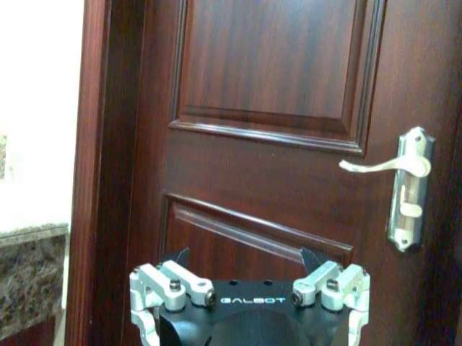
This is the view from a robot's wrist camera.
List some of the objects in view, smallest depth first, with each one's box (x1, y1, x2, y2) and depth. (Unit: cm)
silver door handle: [339, 128, 435, 252]; 33.4 cm
brown wooden door: [128, 0, 462, 345]; 49.7 cm

